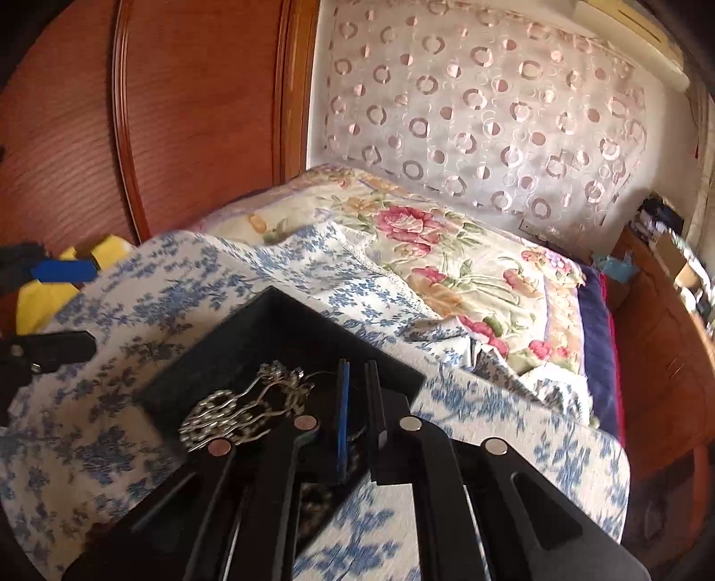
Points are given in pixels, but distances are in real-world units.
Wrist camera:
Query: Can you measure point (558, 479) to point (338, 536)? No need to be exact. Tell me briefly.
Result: Best guess: 7 inches.
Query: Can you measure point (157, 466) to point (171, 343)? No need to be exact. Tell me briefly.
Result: Best guess: 5 inches.
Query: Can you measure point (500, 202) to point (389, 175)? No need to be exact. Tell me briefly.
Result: Best guess: 33 inches.
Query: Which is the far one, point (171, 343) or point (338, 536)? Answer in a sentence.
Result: It's point (171, 343).
